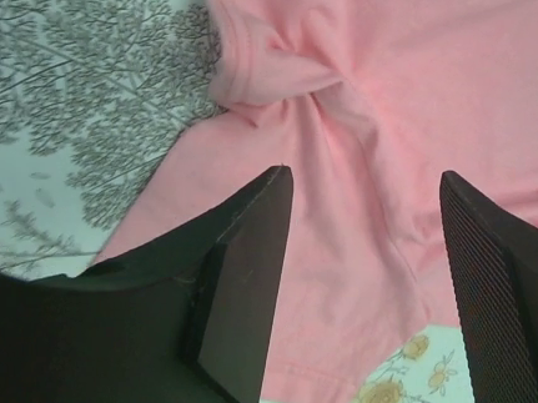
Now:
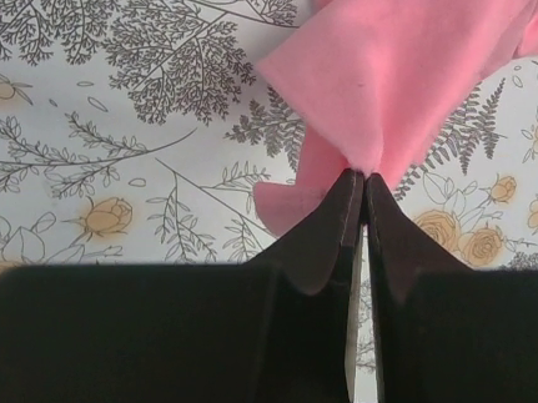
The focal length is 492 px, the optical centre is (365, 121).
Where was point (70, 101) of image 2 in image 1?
[17, 190]
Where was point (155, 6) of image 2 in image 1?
[140, 117]
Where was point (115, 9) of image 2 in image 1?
[99, 111]
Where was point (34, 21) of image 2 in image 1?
[9, 105]
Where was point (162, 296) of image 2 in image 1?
on the gripper
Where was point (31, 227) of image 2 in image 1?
out of view
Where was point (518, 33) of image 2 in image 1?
hidden
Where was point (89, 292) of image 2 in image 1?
on the gripper
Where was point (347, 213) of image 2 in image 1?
on the gripper
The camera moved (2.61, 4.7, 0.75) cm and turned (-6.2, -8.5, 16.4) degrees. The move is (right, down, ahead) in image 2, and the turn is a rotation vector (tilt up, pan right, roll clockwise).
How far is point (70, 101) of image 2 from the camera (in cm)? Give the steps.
Same point in image 1: (17, 190)
Lens distortion: too large to triangulate
Depth by eye ≈ 20.2 cm
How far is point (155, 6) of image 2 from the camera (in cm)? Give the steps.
Same point in image 1: (140, 117)
Lens distortion: small
Without the rotation = (140, 117) rotated by (6.2, 8.5, -16.4) degrees = (222, 116)
Parallax in y = 116 − 6 = 110 px
Pixels from centre = 116 − 121 = -5 px
Depth = (focal length × move down − pixels from centre × move ahead) / parallax = (492 × 4.7 − (-5) × 0.75) / 110 = (2312.4 − (-3.75)) / 110 = 2316.15 / 110 = 21.1 cm
